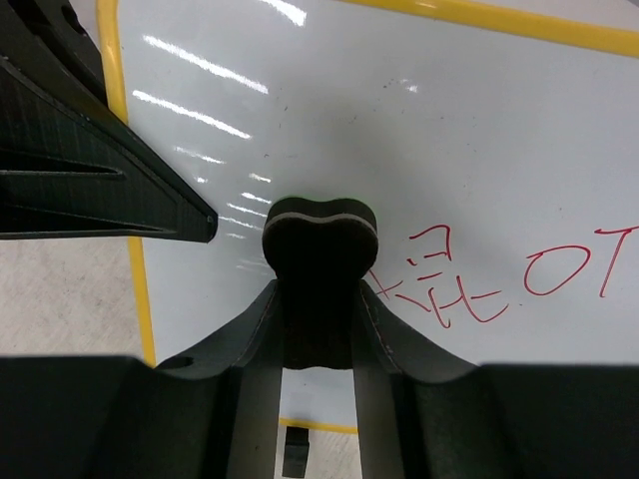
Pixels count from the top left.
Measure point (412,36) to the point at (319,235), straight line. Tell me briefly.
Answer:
Around 0.067 metres, point to point.
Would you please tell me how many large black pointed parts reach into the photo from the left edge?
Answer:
There is one large black pointed part reaching in from the left edge.
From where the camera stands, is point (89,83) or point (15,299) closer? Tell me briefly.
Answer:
That's point (89,83).
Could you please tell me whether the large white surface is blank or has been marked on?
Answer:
It has been marked on with red writing.
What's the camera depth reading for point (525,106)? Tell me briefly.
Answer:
0.127 metres.
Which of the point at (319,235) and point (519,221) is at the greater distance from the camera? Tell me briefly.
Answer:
Looks like point (519,221).
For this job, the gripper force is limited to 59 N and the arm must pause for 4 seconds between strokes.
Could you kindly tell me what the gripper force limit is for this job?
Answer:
The gripper force limit is 59 N.
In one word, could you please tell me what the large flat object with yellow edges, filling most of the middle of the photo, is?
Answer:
Whiteboard
